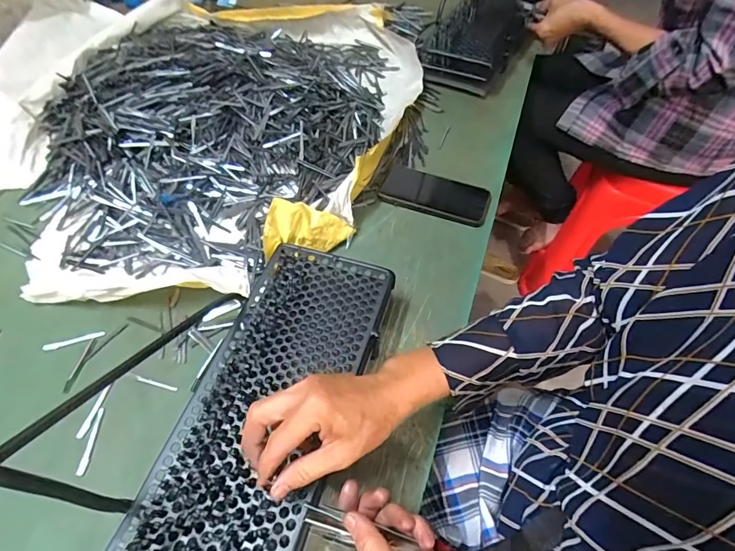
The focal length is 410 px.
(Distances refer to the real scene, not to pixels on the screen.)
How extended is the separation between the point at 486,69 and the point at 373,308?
58.3cm

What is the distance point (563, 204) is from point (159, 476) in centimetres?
110.9

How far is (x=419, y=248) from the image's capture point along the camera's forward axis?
0.59 meters

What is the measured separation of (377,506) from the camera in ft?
1.09

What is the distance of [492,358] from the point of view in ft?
1.15

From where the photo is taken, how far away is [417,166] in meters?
0.69

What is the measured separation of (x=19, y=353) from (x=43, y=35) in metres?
0.79

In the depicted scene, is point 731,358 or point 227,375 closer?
point 731,358

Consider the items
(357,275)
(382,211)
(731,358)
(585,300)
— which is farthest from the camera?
(382,211)

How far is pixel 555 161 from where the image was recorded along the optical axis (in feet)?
3.51

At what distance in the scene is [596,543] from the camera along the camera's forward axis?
0.27m

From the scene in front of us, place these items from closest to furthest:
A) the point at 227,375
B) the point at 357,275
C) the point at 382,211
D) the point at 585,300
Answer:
the point at 585,300 < the point at 227,375 < the point at 357,275 < the point at 382,211

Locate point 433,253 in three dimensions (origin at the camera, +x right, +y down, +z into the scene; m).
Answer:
(0.094, -0.031, 0.585)

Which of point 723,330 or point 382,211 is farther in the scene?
point 382,211

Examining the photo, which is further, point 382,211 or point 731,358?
point 382,211

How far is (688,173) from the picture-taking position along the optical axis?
80.4 centimetres

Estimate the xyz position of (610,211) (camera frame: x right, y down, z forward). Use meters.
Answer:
(0.567, -0.149, 0.957)

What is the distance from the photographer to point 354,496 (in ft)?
1.10

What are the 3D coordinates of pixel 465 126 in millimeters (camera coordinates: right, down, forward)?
(182, -278, 762)

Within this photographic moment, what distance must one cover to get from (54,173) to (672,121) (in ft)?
3.51

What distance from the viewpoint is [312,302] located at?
0.46m

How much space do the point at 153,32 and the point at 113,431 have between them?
2.513ft

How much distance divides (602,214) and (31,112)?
118.8 centimetres
